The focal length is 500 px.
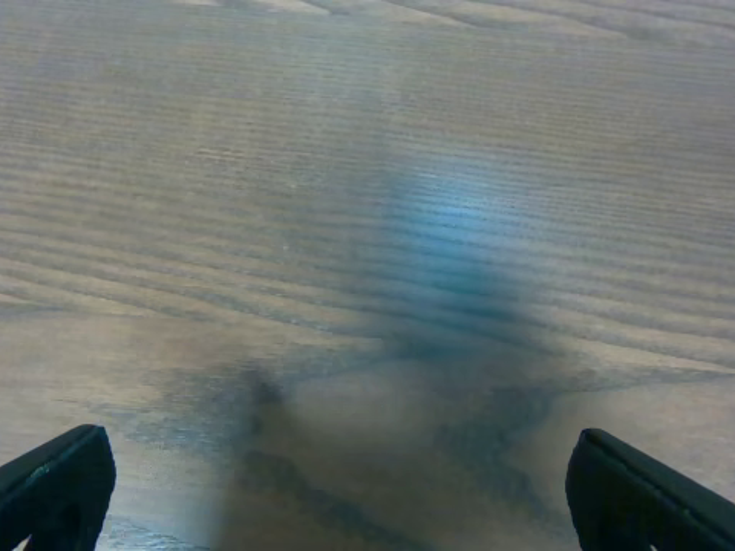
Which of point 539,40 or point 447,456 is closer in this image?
point 447,456

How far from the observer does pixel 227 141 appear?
0.221m

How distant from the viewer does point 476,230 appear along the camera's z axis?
0.688ft

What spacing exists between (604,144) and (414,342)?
134 millimetres

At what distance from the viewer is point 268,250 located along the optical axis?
19.9cm

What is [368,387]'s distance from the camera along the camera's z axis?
178mm

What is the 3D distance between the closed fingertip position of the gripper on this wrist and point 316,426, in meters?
0.079

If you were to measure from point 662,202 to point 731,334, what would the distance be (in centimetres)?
6.1

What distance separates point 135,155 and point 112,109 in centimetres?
3.1

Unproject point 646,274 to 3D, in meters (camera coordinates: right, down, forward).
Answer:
(0.112, 0.000, 0.206)

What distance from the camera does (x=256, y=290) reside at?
191mm

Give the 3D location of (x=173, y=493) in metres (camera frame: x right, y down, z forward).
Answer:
(-0.064, 0.071, 0.158)

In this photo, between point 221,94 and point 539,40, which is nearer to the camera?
point 221,94

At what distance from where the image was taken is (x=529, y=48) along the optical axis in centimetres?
26.1

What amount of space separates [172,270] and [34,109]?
114 millimetres

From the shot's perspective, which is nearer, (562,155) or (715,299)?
(715,299)

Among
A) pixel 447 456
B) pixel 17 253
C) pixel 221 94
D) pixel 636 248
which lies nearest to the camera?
pixel 447 456

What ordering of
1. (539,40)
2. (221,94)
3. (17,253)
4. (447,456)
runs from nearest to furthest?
(447,456) → (17,253) → (221,94) → (539,40)

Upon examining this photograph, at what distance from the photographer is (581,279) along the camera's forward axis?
0.203 metres

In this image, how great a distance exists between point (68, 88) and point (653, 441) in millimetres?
290

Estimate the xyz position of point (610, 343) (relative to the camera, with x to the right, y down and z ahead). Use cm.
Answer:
(9.1, 2.6, 19.2)

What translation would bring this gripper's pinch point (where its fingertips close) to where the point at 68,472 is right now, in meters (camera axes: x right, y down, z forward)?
(-0.042, -0.002, -0.017)

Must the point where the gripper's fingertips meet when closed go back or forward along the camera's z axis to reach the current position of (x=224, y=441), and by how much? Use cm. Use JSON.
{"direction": "forward", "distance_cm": 7.1}

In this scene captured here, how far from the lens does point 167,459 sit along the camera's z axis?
0.532 feet

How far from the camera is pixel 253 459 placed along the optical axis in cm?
16.5

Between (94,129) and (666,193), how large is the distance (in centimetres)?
25.8

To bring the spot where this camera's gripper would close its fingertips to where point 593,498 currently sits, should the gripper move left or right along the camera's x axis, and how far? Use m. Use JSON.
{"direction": "right", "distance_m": 0.047}
